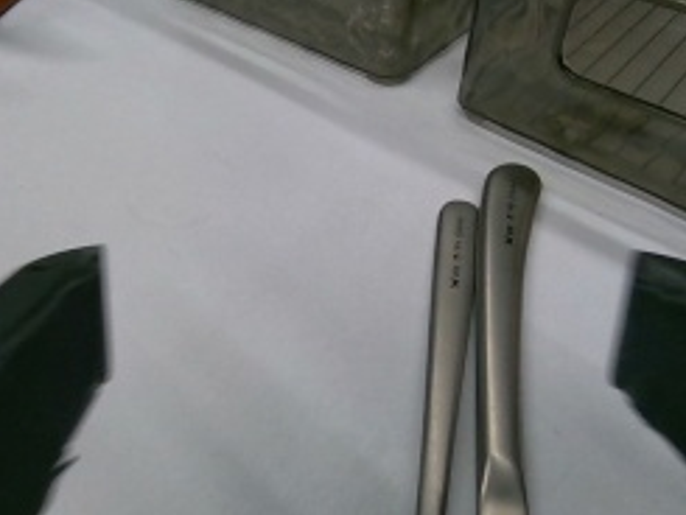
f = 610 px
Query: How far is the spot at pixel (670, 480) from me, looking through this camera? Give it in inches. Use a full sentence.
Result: The spot at pixel (670, 480) has a depth from the camera of 5.7 inches.
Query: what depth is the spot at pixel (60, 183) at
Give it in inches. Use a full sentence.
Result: The distance from the camera to the spot at pixel (60, 183) is 8.4 inches.
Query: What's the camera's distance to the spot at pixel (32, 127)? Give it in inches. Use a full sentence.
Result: The estimated depth of the spot at pixel (32, 127) from the camera is 9.3 inches.
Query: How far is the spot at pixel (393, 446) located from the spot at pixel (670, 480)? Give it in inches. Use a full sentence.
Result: Between the spot at pixel (393, 446) and the spot at pixel (670, 480), the distance is 2.4 inches.
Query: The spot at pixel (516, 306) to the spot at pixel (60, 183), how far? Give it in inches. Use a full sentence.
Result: The segment joining the spot at pixel (516, 306) and the spot at pixel (60, 183) has a length of 6.3 inches.
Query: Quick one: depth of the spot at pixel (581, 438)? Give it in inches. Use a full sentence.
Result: The image puts the spot at pixel (581, 438) at a depth of 5.9 inches.
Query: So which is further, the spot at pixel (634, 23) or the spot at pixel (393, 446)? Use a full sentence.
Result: Between the spot at pixel (634, 23) and the spot at pixel (393, 446), the greater distance from the camera belongs to the spot at pixel (634, 23).
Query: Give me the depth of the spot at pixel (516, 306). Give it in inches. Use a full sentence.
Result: Relative to the camera, the spot at pixel (516, 306) sits at a depth of 6.8 inches.
